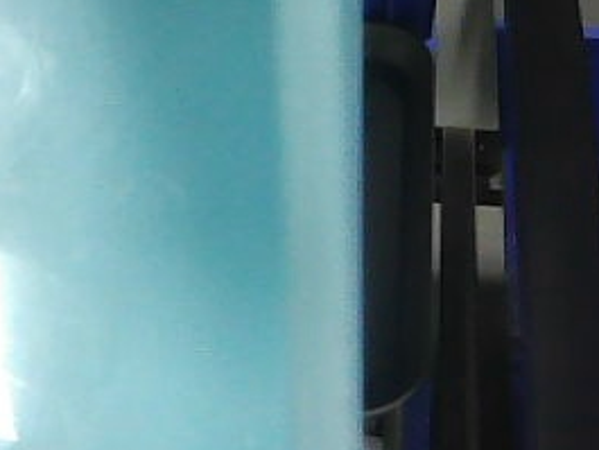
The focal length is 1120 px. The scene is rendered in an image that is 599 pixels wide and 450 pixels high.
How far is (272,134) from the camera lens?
0.202m

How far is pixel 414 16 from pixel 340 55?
441 mm

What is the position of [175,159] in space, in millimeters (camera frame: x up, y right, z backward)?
(11, -21, -187)

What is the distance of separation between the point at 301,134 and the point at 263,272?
108mm

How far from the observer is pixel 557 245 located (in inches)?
18.32

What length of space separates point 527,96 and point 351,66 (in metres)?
0.441

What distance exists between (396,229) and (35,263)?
0.913 feet

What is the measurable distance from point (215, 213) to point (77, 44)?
3.6 cm

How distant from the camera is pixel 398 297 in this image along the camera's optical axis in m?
0.429

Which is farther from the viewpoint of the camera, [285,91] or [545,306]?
[545,306]

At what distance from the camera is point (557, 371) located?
1.370ft

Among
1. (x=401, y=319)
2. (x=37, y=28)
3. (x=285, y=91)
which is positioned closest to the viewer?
(x=285, y=91)

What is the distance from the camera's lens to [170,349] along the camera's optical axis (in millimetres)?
187

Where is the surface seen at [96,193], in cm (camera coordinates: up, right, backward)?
(0.5, -3.3, -18.3)

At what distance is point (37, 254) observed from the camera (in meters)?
0.182

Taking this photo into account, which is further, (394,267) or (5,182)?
(394,267)

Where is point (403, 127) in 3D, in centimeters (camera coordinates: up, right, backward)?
(4.2, 4.5, -48.8)

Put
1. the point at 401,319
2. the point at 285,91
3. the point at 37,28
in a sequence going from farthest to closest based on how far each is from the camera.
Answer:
the point at 401,319, the point at 37,28, the point at 285,91

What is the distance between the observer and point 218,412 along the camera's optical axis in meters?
0.192

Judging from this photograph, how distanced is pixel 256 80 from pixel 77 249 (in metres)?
0.043

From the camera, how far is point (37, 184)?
181 mm

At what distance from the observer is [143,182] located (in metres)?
0.185

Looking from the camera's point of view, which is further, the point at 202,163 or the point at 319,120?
the point at 202,163
